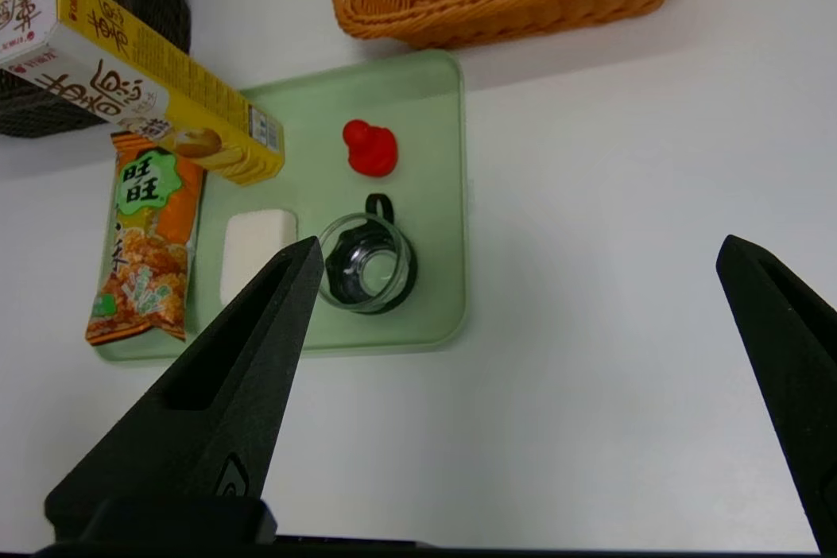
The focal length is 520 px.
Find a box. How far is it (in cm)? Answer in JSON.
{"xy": [61, 36], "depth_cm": 29.3}
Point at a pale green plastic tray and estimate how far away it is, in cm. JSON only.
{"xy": [401, 91], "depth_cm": 47.3}
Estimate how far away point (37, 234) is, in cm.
55.7
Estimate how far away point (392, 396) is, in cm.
41.3
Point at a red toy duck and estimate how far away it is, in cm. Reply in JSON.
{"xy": [369, 139], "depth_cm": 42.9}
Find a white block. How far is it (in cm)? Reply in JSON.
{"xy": [263, 229], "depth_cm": 44.7}
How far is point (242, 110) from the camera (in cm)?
44.3
